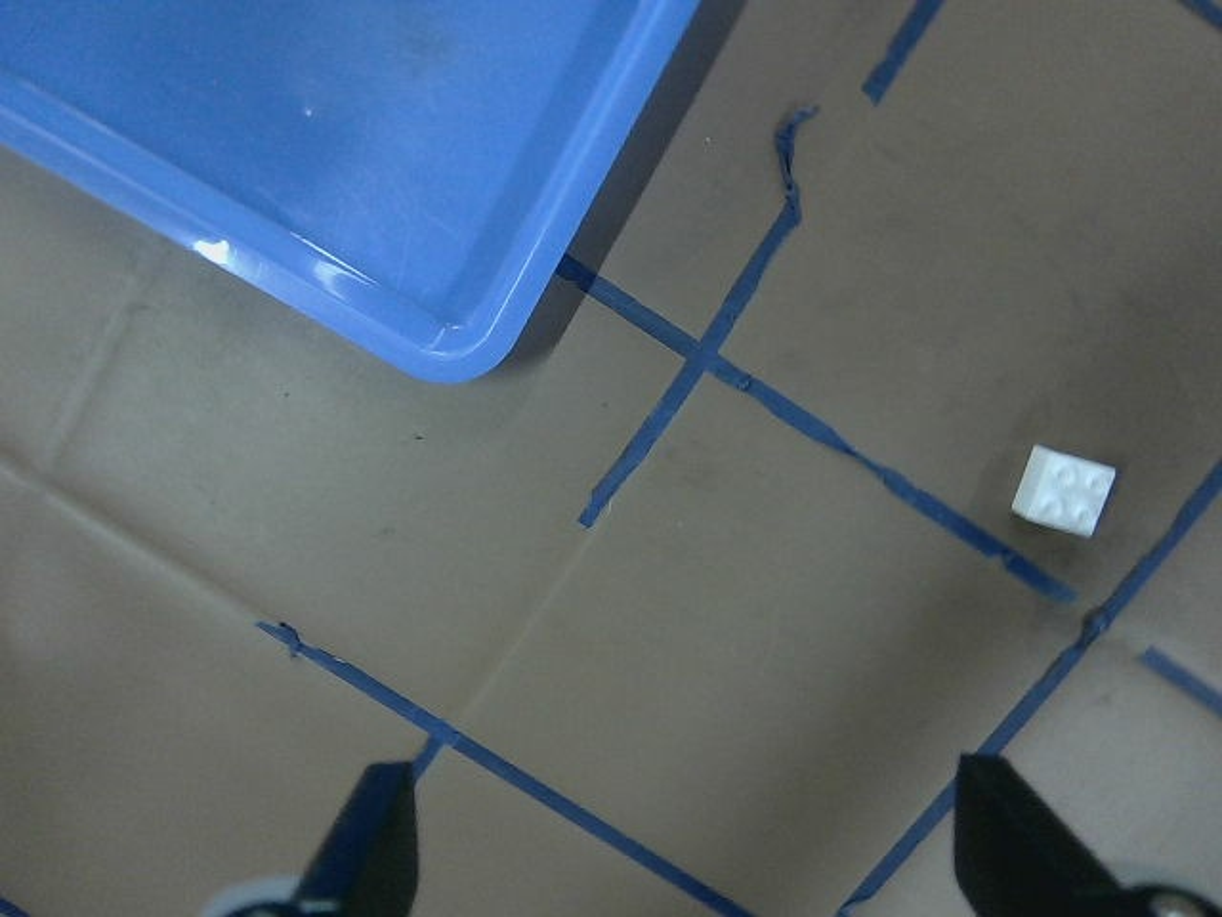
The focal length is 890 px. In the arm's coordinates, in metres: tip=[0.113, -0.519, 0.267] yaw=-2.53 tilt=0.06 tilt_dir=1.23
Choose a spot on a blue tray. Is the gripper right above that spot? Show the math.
Blue tray: at (392, 163)
Where the gripper would land: (668, 493)
Gap right in the image ≈ -0.126 m
Gap up in the image ≈ 0.158 m
Image right, in the arm's axes = (cos(yaw), sin(yaw)) = (cos(-2.53), sin(-2.53)) = (-0.819, -0.574)
Image up, in the arm's axes = (-sin(yaw), cos(yaw)) = (0.574, -0.819)
Move = gap right × image right + gap up × image up = -0.126 × (-0.819, -0.574) + 0.158 × (0.574, -0.819) = (0.194, -0.057) m
Target = tip + move = (0.113, -0.519) + (0.194, -0.057) = (0.307, -0.576) m
Length of the move = √(0.194² + (-0.057)²) = 0.202 m
Lined up (within 0.02 m)? 0.202 ≥ 0.02, so no
